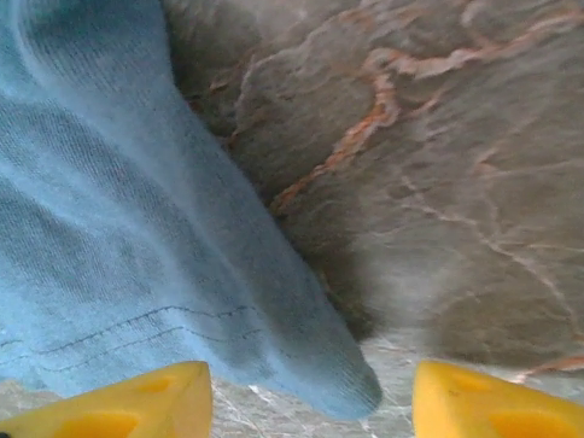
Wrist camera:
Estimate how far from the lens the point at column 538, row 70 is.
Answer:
Depth: 58 mm.
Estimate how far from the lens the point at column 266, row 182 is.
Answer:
Depth: 84 mm.
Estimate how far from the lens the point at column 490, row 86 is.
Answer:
Depth: 61 mm.
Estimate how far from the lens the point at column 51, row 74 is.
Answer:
Depth: 67 mm.
